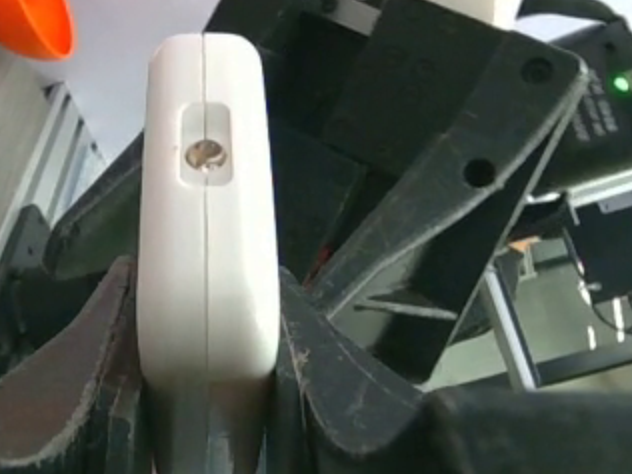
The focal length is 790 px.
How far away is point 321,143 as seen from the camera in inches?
9.32

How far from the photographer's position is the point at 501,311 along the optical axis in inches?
42.73

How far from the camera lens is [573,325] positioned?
4665mm

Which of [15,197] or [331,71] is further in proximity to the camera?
[15,197]

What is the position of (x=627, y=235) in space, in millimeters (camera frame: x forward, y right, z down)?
(1015, 379, -5)

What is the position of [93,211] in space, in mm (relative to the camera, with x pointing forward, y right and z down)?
(184, -53, -6)

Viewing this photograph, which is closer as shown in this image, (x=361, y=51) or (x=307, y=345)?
(x=307, y=345)

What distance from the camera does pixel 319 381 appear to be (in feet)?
0.287

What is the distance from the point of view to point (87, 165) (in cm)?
75.2

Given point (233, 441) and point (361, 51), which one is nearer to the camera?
point (233, 441)

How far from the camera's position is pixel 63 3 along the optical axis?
0.645 metres

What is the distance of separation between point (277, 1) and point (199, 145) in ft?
0.461

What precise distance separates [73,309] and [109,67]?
337 mm

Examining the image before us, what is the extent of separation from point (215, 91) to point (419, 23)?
13.9cm

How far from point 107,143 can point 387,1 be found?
0.617 m

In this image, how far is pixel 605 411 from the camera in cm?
3.7

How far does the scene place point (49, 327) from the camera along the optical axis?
1.611 ft

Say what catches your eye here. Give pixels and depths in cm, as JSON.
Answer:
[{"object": "remote", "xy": [211, 199], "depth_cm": 9.4}]
